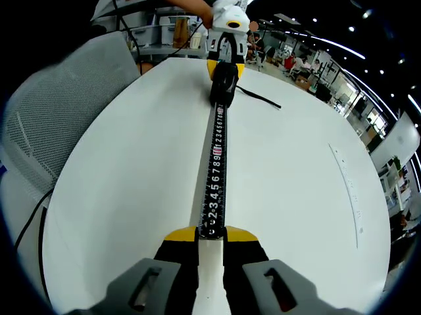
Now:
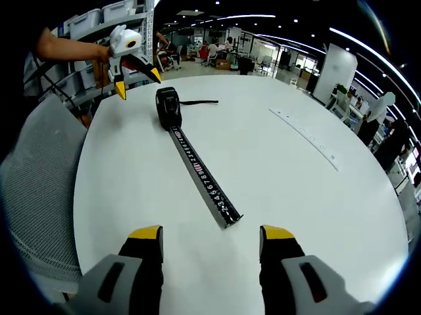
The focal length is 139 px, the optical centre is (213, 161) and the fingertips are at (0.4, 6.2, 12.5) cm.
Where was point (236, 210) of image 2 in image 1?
[223, 225]
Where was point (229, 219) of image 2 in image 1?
[209, 231]
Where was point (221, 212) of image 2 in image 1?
[205, 216]
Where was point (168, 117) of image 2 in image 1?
[219, 91]
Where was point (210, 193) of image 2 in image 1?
[208, 186]
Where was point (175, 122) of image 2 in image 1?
[224, 99]
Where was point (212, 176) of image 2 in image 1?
[225, 167]
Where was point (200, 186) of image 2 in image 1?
[204, 170]
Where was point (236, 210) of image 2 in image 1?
[223, 225]
